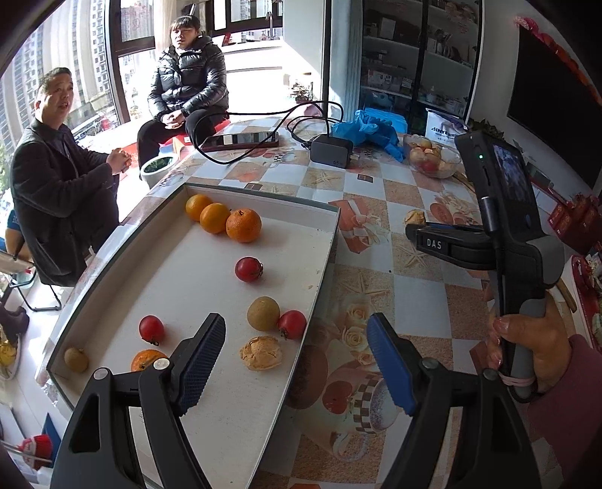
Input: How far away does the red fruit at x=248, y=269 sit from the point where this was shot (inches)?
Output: About 7.9 in
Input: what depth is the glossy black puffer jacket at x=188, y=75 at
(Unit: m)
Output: About 0.886 m
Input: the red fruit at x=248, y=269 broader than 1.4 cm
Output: Yes
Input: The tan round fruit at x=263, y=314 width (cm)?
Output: About 2.5 cm
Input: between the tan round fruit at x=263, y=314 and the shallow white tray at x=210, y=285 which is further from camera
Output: The shallow white tray
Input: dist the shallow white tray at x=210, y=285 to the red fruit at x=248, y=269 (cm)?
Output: About 4.4 cm
